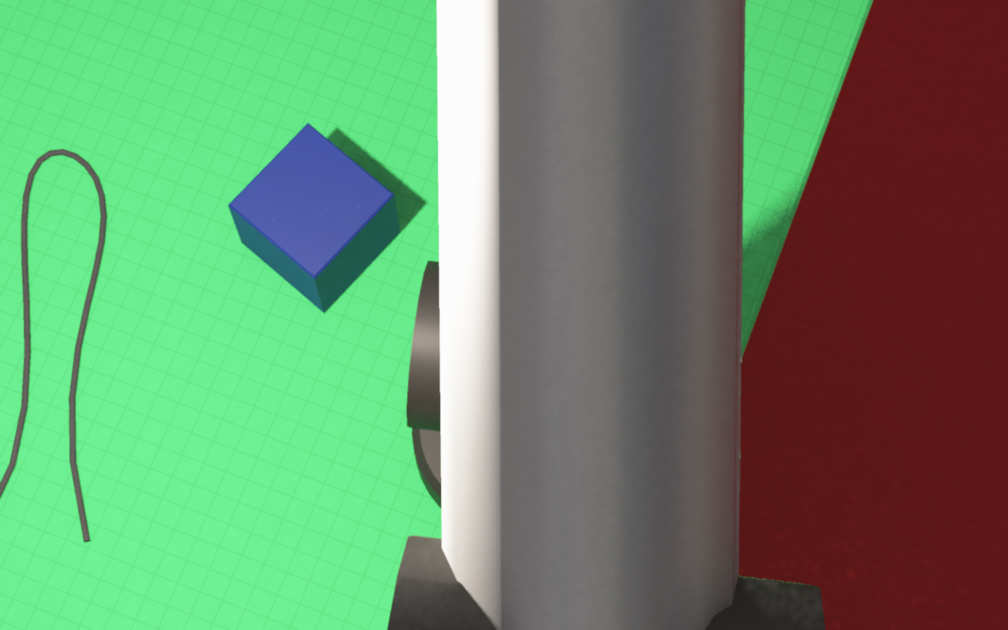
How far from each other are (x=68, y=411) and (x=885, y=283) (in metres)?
1.151

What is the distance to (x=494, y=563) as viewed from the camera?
38.1cm

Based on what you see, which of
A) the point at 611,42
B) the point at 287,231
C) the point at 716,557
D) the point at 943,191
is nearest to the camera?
the point at 611,42

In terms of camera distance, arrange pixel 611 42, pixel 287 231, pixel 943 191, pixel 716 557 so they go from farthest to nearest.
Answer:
pixel 943 191
pixel 287 231
pixel 716 557
pixel 611 42

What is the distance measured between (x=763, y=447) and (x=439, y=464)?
1.027 metres

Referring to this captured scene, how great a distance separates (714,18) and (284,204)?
0.680m

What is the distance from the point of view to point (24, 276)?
1.080 meters

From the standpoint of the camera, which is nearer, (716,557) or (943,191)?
(716,557)

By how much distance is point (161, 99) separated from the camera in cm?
111.2

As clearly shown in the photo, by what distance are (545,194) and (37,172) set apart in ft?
2.544

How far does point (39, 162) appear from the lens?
1.099m

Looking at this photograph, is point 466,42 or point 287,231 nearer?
point 466,42

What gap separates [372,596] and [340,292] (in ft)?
0.499

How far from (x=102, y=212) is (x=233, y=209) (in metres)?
0.092

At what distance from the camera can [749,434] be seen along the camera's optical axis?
2012mm

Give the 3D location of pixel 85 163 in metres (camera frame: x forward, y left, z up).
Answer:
(1.098, 0.212, 0.077)

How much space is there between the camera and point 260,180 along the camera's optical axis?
3.406 ft

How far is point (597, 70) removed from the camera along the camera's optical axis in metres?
0.362

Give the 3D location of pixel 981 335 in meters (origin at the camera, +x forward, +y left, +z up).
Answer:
(2.039, -0.449, -0.019)

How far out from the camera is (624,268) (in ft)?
1.203

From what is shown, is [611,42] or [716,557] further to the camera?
[716,557]

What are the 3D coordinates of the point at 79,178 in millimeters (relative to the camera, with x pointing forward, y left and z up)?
(1099, 215, 69)

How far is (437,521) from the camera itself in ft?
3.430
